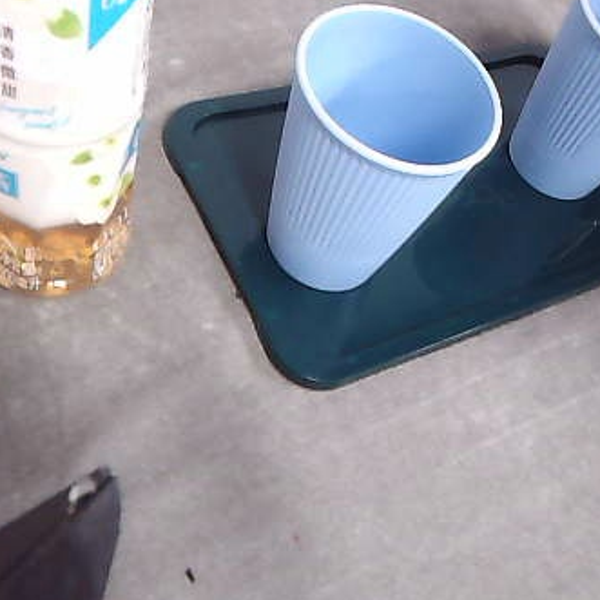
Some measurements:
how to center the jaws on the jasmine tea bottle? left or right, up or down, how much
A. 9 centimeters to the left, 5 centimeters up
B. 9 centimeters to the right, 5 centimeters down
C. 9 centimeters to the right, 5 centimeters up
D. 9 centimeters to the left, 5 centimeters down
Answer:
A
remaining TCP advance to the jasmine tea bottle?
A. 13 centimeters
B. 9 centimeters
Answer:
A
